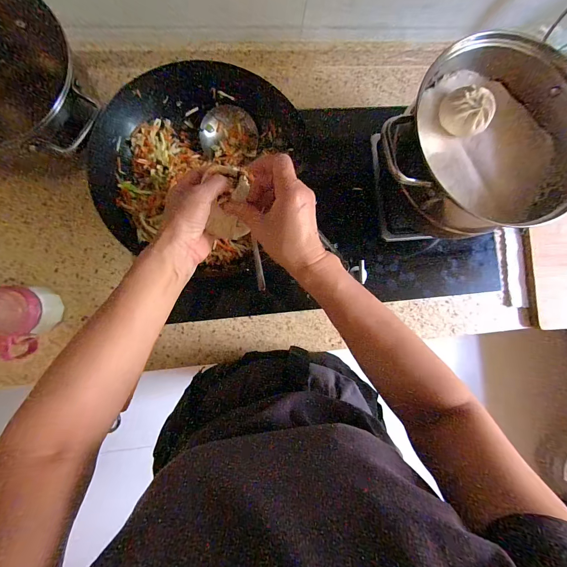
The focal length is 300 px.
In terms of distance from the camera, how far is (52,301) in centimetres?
50.2

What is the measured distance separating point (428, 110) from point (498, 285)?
15.17 inches

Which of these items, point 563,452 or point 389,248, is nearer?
point 389,248

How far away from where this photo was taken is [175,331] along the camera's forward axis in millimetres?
557

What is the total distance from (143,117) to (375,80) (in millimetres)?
474

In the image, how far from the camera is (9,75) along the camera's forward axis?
16.56 inches

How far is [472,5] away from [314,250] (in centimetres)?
58.8

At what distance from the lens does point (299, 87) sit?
1.990ft

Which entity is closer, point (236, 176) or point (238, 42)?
point (236, 176)

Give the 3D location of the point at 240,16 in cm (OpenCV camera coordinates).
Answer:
(-7.5, -47.2, 52.6)

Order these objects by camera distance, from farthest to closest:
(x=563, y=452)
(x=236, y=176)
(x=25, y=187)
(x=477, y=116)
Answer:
(x=563, y=452)
(x=25, y=187)
(x=477, y=116)
(x=236, y=176)

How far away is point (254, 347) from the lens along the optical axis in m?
0.573

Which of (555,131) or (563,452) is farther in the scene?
(563,452)

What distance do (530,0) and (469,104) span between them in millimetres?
272

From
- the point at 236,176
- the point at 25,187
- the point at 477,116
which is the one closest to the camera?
the point at 236,176

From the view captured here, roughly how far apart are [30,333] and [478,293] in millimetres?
822

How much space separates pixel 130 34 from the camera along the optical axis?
52.1 cm

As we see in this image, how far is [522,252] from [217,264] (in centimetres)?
62.3

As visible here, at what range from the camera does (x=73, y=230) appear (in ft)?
1.786

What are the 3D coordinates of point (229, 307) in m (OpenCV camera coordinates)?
(-0.089, 0.040, 0.491)

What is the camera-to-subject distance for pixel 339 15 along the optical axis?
54.0 cm

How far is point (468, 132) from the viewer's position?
445 millimetres

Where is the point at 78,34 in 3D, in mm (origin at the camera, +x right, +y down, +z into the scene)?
(-340, -413, 493)
